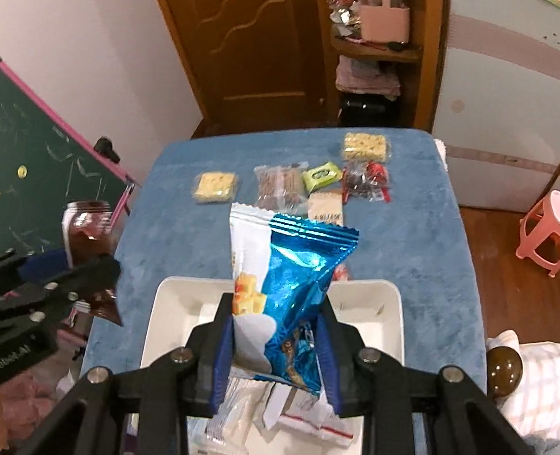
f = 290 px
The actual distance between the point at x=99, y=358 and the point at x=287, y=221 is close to 486mm.
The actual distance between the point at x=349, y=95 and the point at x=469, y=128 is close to 535mm.
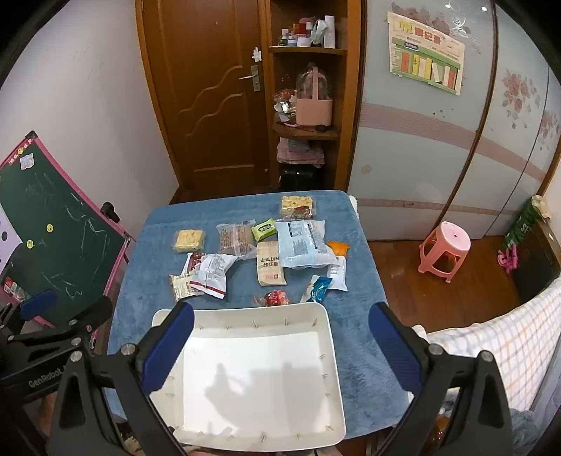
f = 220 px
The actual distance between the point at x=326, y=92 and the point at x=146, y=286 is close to 1033mm.
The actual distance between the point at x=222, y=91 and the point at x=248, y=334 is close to 1454mm.
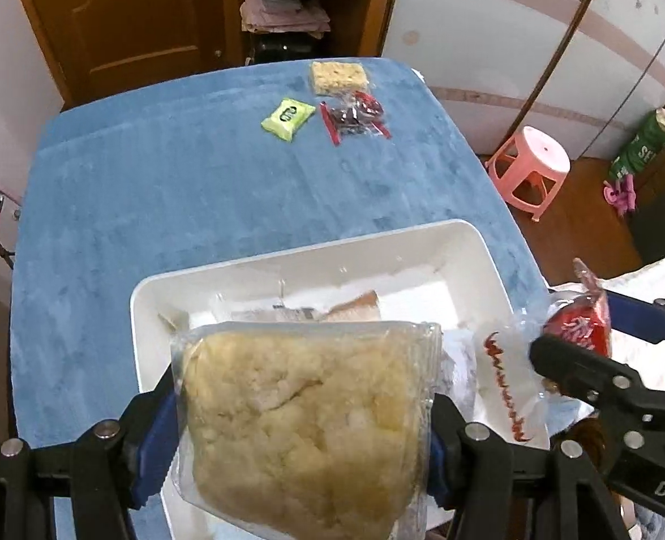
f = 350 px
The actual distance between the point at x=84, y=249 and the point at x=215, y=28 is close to 1364mm.
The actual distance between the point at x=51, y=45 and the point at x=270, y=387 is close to 1761mm.
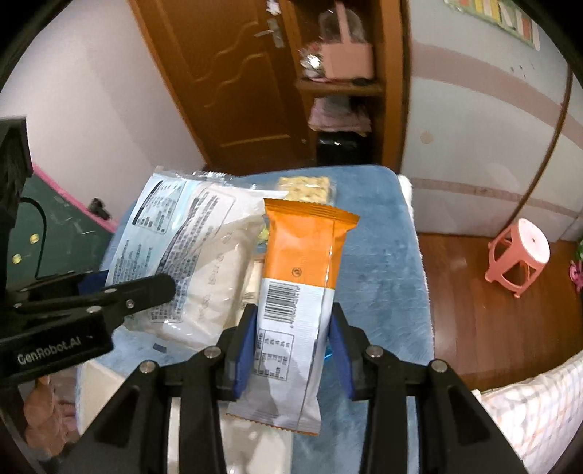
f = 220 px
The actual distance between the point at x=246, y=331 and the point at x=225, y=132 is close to 1602mm.
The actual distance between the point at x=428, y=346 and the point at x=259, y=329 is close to 224mm.
